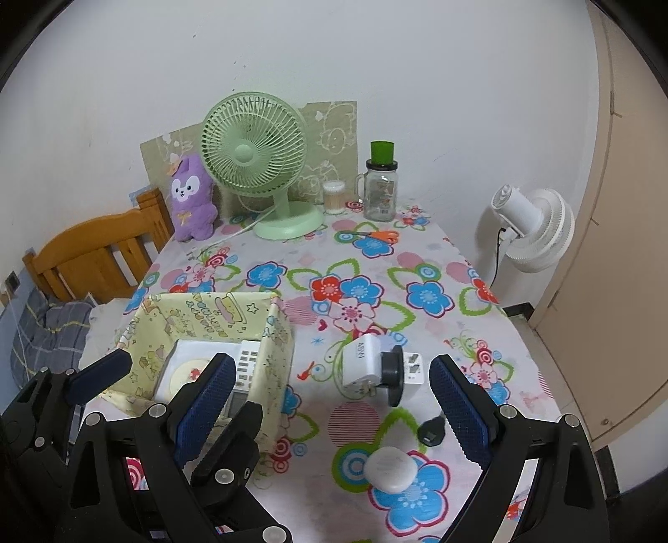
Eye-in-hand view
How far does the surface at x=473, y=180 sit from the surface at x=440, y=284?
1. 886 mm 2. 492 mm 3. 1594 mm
2.

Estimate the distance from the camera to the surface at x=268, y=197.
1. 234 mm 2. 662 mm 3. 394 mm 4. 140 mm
2.

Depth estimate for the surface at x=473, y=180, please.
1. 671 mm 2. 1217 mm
1.

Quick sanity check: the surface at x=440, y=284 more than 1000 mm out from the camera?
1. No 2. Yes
1.

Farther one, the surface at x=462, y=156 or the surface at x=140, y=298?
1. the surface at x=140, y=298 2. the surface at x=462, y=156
2.

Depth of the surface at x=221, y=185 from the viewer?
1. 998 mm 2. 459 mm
2.

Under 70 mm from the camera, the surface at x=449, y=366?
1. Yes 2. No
2.

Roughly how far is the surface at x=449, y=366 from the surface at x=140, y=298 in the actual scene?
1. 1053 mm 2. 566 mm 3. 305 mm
2.

